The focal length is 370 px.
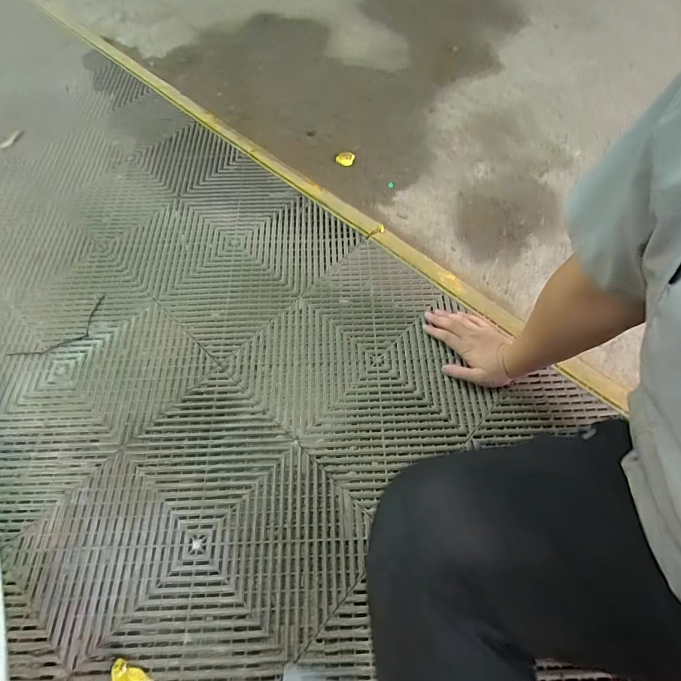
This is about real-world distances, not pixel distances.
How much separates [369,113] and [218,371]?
0.84 metres

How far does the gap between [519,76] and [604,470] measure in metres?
1.18

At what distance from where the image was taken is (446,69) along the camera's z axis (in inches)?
42.17

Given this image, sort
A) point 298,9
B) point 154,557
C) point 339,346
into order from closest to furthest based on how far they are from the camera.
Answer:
point 154,557
point 339,346
point 298,9

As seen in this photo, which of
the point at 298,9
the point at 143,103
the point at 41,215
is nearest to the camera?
the point at 41,215

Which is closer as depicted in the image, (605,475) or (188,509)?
(605,475)

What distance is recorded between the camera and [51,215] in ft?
2.77

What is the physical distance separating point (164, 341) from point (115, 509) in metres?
0.29

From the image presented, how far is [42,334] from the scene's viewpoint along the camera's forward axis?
70.6cm

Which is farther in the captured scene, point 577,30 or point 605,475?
point 577,30

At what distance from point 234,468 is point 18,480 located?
0.34m

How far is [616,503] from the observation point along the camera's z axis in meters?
0.36

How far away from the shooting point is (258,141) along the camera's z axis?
1007mm

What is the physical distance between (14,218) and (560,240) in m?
1.20

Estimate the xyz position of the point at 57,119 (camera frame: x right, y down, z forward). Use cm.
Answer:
(-83.1, -64.8, 109.7)

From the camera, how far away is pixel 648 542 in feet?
1.11

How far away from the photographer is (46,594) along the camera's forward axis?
0.53m

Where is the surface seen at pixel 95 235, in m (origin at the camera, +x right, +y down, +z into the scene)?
(-0.537, -0.229, 0.818)

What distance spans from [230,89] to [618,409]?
4.146 ft

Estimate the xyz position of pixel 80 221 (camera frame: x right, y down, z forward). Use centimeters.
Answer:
(-58.2, -26.7, 83.6)

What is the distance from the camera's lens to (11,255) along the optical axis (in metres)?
0.79

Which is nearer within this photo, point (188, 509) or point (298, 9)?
point (188, 509)

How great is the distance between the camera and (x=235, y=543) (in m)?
0.56
